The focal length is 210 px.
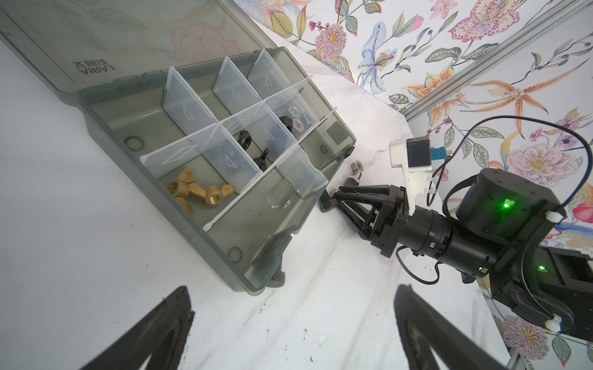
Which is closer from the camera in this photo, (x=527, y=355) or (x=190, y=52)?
(x=190, y=52)

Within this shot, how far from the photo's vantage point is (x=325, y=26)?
20.17 inches

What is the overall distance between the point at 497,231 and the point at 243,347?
0.947 feet

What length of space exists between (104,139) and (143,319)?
0.15 m

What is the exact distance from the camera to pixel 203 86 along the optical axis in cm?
26.4

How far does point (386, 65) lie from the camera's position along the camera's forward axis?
0.65 m

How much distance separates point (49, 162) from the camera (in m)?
0.16

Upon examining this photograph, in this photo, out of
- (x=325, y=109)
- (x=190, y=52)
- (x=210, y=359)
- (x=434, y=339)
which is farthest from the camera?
(x=325, y=109)

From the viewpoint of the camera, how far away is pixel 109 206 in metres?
0.17

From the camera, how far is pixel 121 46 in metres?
0.23

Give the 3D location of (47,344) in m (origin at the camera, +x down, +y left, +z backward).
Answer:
(0.096, 0.153, -0.129)

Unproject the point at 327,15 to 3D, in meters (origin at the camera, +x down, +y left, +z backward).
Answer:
(-0.363, -0.079, -0.494)

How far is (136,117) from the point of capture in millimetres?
209

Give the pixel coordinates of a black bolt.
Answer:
(277, 278)

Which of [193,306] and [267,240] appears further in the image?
[267,240]

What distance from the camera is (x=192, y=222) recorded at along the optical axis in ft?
0.52

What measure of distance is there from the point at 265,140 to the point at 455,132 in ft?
2.45

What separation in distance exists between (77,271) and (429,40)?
0.83m
